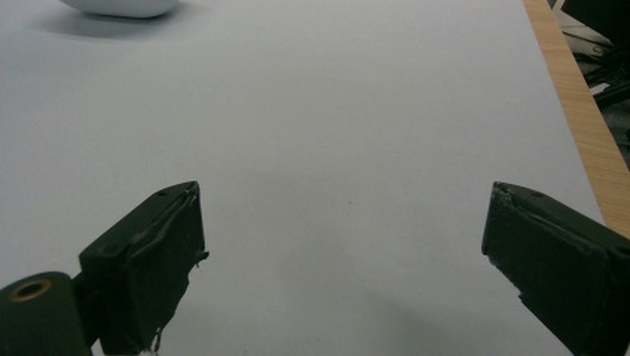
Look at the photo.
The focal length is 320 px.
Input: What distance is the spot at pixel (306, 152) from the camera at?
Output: 18.6 cm from the camera.
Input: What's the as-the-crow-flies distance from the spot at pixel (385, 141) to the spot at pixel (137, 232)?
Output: Looks like 15.1 cm.
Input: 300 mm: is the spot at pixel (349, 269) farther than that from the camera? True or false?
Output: False
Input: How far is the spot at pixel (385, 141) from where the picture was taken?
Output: 19.1 cm.
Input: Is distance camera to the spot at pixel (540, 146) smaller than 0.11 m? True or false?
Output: False
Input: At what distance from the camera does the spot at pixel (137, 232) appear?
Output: 6.7 cm from the camera.
